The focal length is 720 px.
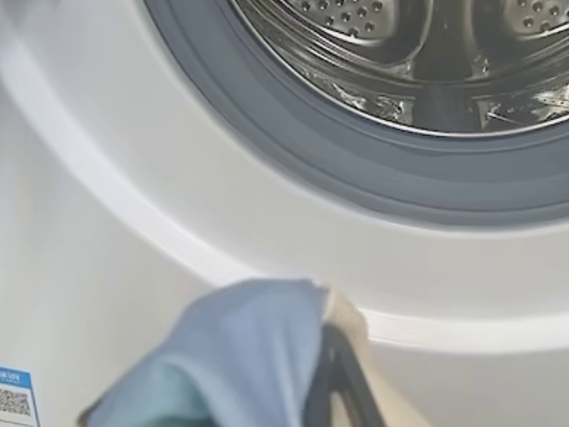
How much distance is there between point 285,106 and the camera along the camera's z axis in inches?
13.59

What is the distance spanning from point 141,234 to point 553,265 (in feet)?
0.719

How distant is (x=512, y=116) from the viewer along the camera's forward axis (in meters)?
0.372

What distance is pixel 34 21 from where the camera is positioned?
32.7 centimetres

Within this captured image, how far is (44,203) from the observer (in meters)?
0.376

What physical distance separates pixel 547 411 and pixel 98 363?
0.273m

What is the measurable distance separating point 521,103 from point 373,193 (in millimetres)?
91

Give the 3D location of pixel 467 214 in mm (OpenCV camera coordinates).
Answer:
(95, 2, 372)

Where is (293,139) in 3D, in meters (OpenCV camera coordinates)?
(0.004, -0.035, 0.354)

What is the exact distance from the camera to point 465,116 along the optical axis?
0.378m

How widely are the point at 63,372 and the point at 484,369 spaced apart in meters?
0.257

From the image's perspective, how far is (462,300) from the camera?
0.403 meters

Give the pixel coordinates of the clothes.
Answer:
(253, 350)

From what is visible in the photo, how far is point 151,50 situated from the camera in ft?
1.092

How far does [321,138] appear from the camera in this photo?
0.353 meters
